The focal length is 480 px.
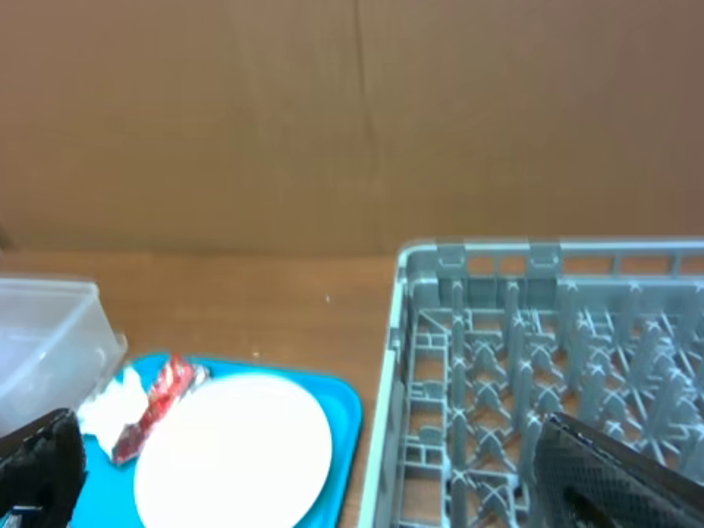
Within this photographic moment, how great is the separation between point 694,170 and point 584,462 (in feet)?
1.93

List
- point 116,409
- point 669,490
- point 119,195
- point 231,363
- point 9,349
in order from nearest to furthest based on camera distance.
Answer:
1. point 669,490
2. point 116,409
3. point 231,363
4. point 9,349
5. point 119,195

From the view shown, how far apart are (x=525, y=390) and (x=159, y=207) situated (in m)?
0.60

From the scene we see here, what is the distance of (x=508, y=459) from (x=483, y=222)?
0.32m

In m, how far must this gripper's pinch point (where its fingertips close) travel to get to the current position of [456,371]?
0.40

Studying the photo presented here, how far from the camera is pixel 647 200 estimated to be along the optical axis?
581 millimetres

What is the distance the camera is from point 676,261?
1.616ft

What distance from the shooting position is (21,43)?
62.4 centimetres

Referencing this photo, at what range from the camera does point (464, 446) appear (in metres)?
0.42

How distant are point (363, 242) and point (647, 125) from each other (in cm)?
36.3

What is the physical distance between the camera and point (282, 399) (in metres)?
0.49

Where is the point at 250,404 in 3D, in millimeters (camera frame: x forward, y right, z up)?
(493, -108, -147)

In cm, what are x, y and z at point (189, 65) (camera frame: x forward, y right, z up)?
(59.3, -20.9, 25.6)

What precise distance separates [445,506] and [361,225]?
395 millimetres

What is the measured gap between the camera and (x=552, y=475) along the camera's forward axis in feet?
0.31

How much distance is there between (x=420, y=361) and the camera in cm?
52.4

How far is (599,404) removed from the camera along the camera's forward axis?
43.3 cm

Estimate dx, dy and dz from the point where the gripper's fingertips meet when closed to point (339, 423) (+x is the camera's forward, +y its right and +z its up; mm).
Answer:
(381, -4, -124)

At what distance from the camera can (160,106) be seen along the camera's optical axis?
639 mm

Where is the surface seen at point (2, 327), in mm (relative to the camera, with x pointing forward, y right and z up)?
(651, -515, -94)

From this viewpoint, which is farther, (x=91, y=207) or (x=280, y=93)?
(x=91, y=207)

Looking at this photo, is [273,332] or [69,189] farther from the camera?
[69,189]

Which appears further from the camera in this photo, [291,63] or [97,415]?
[291,63]

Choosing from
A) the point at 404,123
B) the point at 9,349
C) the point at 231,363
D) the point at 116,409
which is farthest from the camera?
the point at 9,349

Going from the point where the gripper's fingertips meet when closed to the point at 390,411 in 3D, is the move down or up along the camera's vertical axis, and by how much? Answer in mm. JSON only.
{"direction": "down", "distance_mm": 80}

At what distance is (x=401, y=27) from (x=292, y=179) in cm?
24.3

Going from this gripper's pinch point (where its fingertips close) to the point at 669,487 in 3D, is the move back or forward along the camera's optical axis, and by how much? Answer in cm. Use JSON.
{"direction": "back", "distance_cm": 2.6}
